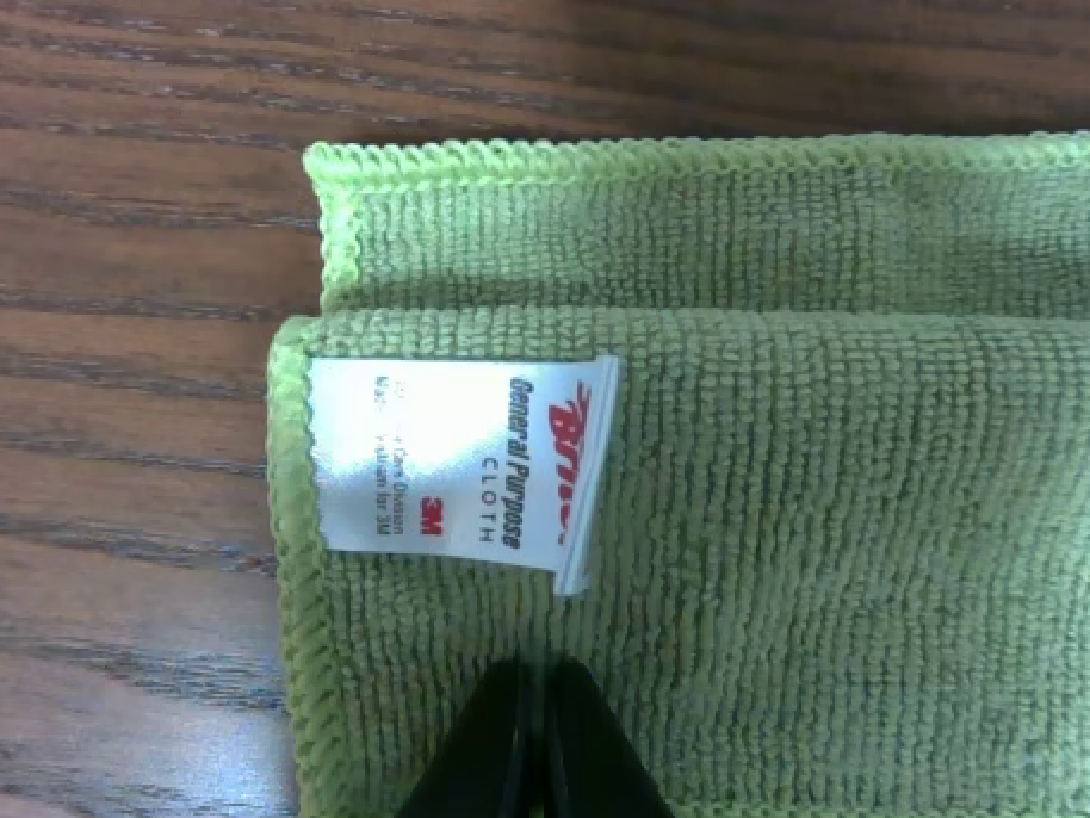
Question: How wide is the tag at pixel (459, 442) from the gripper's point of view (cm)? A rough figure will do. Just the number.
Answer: 2

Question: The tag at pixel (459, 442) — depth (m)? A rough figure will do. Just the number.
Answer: 0.08

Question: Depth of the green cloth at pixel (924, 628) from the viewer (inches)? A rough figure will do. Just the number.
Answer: 4

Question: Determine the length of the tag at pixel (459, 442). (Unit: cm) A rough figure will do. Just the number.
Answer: 3

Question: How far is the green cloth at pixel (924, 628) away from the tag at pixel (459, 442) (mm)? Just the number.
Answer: 58

